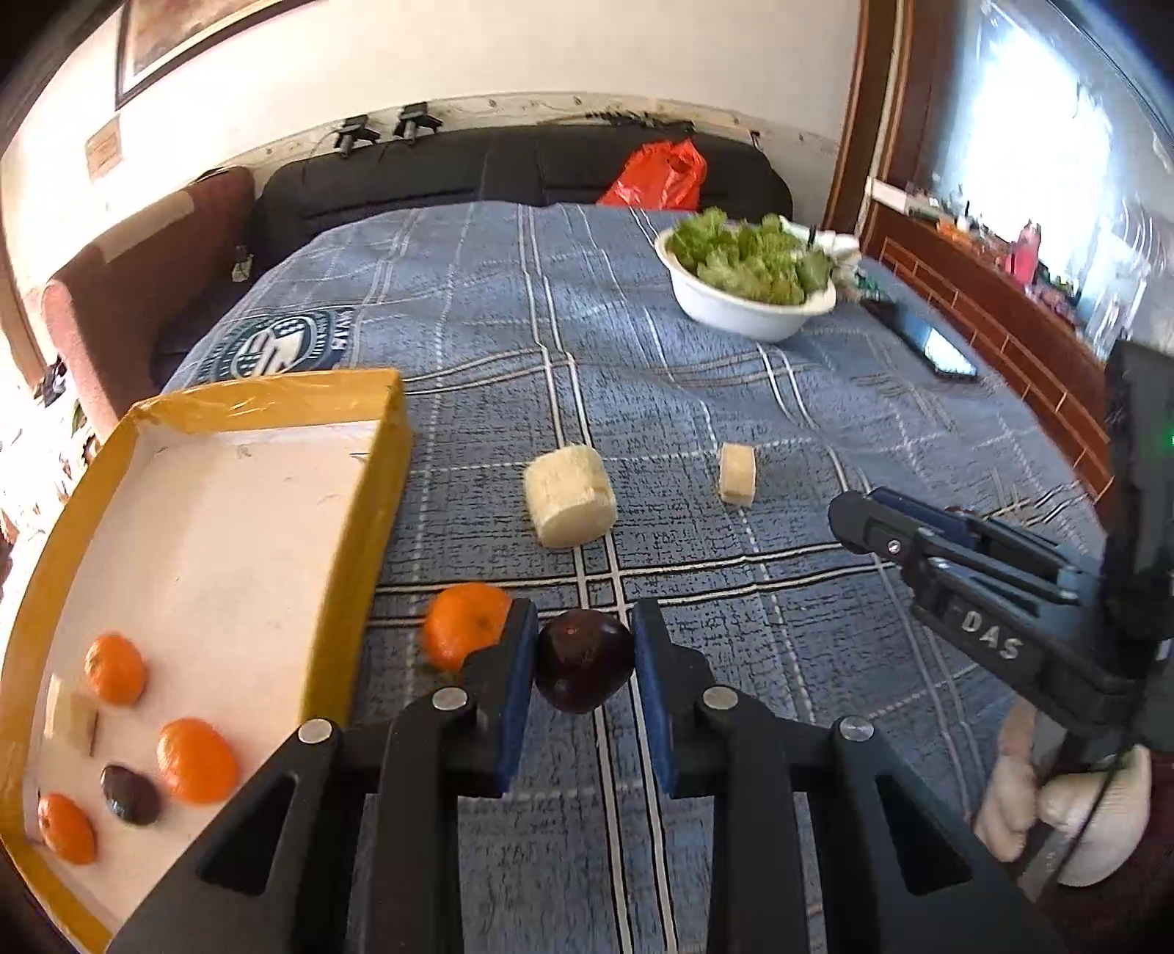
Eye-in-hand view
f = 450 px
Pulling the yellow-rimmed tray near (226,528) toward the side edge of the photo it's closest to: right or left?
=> left
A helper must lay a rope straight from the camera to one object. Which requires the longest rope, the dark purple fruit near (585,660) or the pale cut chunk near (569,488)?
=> the pale cut chunk
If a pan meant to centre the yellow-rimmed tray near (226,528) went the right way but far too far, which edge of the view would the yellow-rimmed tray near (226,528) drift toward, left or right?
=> right
